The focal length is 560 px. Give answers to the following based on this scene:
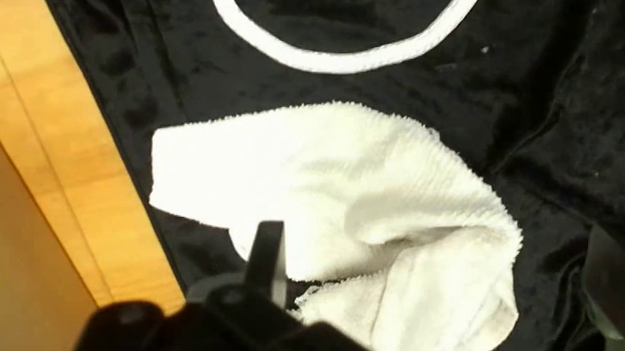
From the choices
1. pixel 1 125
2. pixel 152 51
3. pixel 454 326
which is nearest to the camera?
pixel 454 326

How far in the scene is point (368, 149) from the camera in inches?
15.99

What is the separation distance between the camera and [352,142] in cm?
40.9

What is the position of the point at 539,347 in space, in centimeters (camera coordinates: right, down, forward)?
(17.9, 13.6, 44.2)

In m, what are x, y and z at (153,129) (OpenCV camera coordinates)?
(-0.120, -0.035, 0.430)

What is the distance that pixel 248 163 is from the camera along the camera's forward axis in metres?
0.425

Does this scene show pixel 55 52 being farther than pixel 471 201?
Yes

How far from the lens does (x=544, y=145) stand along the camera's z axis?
39.9 cm

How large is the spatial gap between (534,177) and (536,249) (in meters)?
0.056

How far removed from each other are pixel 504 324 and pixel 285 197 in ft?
0.605

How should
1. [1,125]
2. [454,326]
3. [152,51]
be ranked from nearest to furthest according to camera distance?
[454,326] → [152,51] → [1,125]

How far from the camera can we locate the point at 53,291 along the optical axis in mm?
443

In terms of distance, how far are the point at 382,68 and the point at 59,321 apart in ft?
1.007

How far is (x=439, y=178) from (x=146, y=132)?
0.221m

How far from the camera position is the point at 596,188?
0.403 metres

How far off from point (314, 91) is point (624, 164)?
0.748 ft

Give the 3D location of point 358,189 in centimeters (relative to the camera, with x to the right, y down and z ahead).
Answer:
(3.4, 1.0, 41.1)

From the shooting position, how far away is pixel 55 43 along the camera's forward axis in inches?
16.60

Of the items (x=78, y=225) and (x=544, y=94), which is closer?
(x=544, y=94)

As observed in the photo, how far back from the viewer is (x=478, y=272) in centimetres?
36.9

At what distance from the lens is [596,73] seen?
0.381m

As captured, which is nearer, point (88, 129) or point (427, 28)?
point (427, 28)

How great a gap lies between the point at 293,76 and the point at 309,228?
11.5cm
